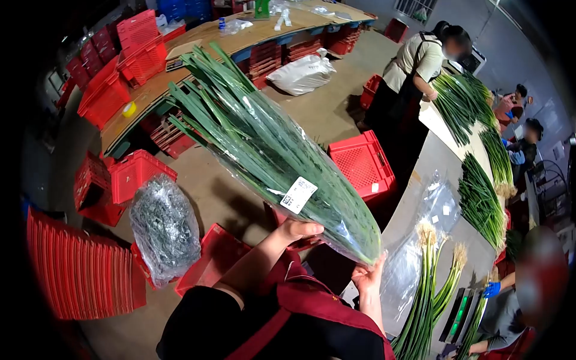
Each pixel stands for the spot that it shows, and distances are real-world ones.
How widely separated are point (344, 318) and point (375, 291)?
0.204m

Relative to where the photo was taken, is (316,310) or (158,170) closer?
(316,310)

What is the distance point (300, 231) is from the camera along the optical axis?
11.12 inches

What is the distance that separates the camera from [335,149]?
1.148m

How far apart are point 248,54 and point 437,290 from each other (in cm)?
204.8

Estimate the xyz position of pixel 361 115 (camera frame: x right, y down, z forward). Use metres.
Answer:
(0.692, -0.765, 1.995)

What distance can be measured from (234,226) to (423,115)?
1.710 m

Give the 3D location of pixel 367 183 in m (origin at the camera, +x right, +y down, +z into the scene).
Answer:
(0.388, 0.019, 1.067)

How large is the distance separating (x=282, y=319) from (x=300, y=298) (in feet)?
0.181

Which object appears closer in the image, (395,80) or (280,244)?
(280,244)

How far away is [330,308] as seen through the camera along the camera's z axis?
0.765 ft

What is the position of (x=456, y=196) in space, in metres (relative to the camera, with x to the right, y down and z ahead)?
(0.953, 0.098, 0.846)

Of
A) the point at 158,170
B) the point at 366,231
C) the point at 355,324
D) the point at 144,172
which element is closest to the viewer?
the point at 355,324

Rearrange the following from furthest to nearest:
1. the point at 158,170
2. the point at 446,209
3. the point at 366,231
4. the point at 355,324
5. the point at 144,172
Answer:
the point at 158,170, the point at 144,172, the point at 446,209, the point at 366,231, the point at 355,324

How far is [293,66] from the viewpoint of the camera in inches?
72.20

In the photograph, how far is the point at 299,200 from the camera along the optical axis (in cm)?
25.4

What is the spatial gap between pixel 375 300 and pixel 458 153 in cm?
125.1

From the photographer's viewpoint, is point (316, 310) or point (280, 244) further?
point (280, 244)

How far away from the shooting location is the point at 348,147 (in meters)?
1.154

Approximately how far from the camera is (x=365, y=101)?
2044mm

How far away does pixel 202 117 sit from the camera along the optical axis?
20.5 centimetres

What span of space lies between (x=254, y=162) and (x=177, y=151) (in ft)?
5.790

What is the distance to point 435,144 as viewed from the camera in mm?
961
